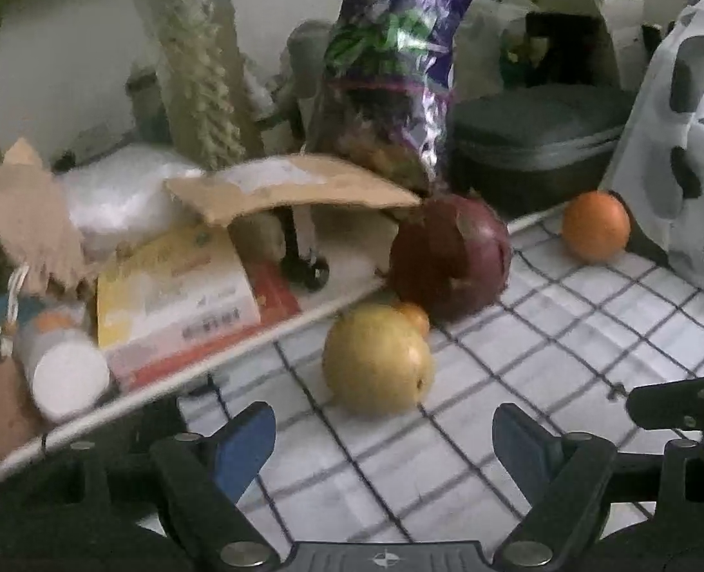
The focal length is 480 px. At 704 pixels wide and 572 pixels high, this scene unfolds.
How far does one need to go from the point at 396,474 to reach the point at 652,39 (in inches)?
20.27

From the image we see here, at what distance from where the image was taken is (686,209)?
29.5cm

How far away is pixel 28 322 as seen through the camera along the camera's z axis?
0.858 feet

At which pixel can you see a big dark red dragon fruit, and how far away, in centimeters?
(450, 258), 26.4 centimeters

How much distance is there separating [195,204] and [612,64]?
0.45m

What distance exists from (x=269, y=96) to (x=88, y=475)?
2.339 feet

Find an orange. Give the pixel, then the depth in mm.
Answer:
[595,226], 305 mm

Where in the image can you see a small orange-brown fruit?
(413, 316)

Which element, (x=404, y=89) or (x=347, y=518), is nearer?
(x=347, y=518)

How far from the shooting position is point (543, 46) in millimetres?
471

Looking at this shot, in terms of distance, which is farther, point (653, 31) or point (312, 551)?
point (653, 31)

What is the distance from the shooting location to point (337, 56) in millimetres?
381

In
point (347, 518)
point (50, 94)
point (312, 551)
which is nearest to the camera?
point (312, 551)

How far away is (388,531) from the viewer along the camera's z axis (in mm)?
196

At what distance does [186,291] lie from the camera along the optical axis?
12.10 inches

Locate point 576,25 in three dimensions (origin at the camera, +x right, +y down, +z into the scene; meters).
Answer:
(0.241, -0.291, 0.430)

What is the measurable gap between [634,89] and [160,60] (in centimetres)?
48.4

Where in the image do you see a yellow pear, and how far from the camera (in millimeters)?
[377,360], 224 millimeters

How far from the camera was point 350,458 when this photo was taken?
0.759ft

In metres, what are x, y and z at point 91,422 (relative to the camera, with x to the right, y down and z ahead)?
(-0.158, 0.080, 0.249)

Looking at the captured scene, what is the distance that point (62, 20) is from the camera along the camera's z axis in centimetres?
65.3
